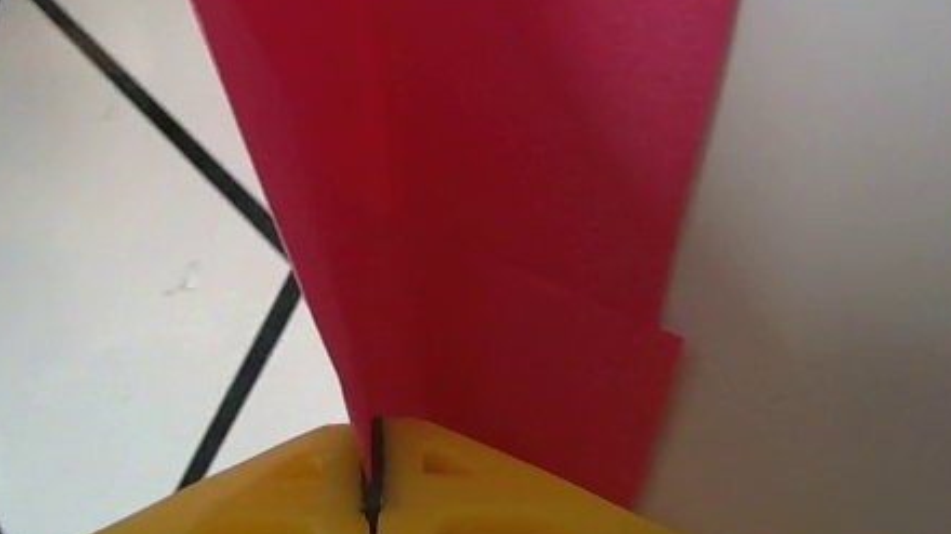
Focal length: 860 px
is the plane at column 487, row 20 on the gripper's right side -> Yes.
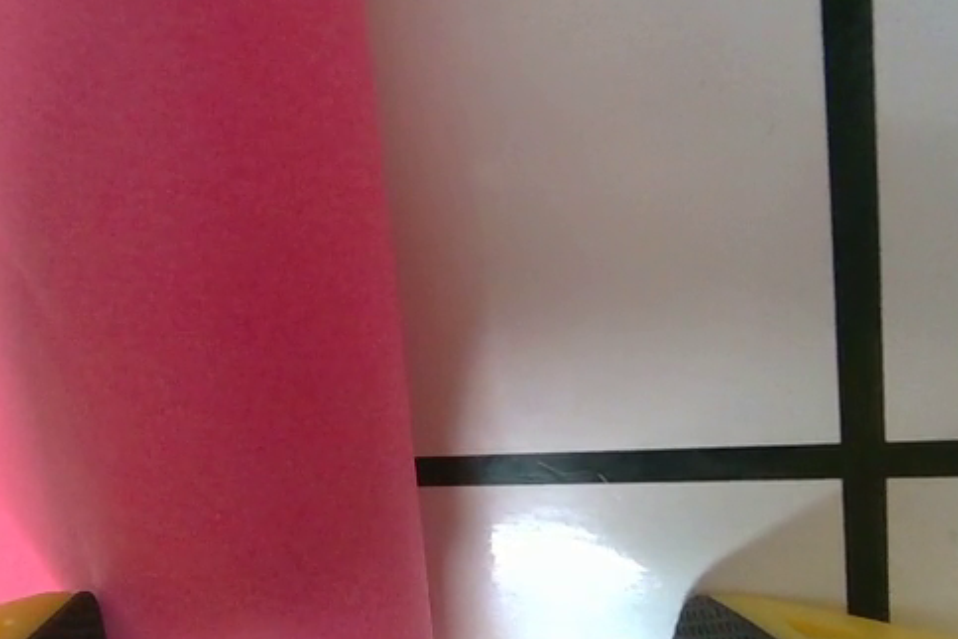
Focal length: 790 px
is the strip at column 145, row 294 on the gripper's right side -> No.
